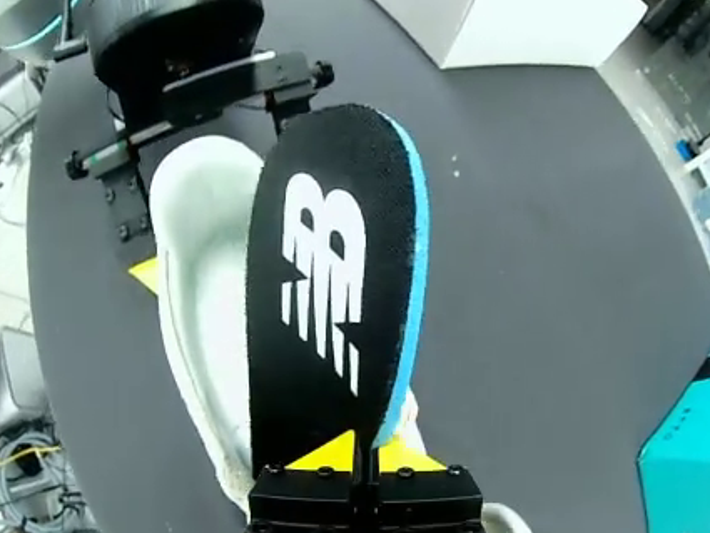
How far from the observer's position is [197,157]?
111 mm

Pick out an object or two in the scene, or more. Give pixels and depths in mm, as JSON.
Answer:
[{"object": "insole", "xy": [334, 283], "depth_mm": 106}]

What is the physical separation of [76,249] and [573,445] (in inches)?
16.04

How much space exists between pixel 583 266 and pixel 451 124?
16.6 cm

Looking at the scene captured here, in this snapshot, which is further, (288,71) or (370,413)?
(288,71)

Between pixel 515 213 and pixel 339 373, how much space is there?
0.219 meters

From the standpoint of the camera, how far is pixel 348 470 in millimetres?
83

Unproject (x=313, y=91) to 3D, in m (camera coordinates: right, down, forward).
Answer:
(-0.022, -0.091, 0.167)

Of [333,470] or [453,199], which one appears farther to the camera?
[453,199]

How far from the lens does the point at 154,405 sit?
18.3 cm

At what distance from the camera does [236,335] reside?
0.159 meters

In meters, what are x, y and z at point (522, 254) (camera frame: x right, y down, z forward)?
(0.127, -0.011, 0.249)

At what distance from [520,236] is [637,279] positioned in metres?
0.148

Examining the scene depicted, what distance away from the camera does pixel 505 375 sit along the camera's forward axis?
21.8 cm

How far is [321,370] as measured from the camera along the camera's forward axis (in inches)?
4.29

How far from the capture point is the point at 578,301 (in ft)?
0.802

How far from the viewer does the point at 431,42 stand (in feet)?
0.957

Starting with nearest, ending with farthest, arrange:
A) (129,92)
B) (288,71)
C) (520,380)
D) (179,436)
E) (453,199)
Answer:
(129,92) < (288,71) < (179,436) < (520,380) < (453,199)
